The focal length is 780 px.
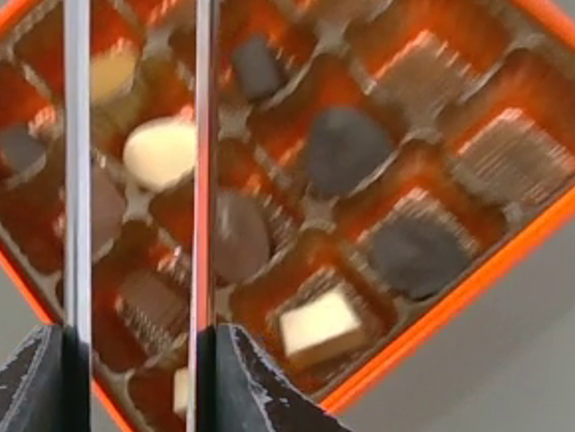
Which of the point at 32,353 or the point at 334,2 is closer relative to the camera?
the point at 32,353

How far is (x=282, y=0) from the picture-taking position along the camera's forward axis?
0.276 meters

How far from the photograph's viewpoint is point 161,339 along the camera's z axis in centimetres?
26.9

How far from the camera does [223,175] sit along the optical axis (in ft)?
0.927

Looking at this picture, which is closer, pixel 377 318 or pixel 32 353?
pixel 32 353

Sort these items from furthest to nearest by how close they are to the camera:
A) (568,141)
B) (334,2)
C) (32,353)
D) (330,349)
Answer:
(334,2) → (568,141) → (330,349) → (32,353)

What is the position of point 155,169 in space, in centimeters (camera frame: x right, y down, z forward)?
(-4.9, -1.7, 28.5)

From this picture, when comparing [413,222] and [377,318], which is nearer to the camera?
[377,318]

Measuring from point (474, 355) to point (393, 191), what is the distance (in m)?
0.064

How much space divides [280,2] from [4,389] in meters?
0.203

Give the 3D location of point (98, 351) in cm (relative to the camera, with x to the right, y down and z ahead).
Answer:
(-6.3, 4.5, 25.2)

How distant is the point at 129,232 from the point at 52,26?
0.287 feet

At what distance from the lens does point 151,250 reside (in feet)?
0.908

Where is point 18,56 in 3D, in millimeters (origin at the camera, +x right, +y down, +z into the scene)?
(-101, -60, 283)

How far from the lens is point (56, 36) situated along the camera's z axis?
0.289 meters

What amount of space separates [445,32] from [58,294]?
0.549ft

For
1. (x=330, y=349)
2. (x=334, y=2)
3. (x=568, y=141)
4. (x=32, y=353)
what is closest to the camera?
(x=32, y=353)

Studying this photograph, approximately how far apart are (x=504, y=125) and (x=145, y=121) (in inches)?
5.17

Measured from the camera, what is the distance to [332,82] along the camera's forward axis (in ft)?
0.904

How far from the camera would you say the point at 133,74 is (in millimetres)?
283

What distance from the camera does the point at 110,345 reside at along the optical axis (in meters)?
0.260

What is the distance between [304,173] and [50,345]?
6.68 inches

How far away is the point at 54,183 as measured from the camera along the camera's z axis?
0.944ft
